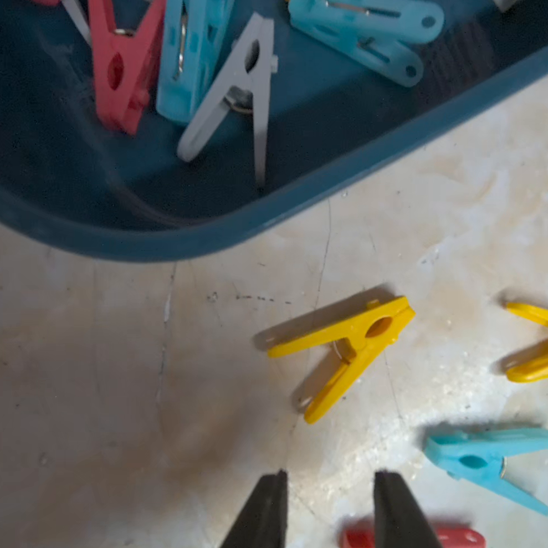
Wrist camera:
claw alignment to the teal clothespin at [364, 24]	1 centimetre right, then 10 centimetres up
wrist-cam fingertip alignment to the red clothespin at [124, 54]	7 centimetres left, then 10 centimetres up
the red clothespin at [124, 54] along-axis offset from the jaw tips	8 centimetres
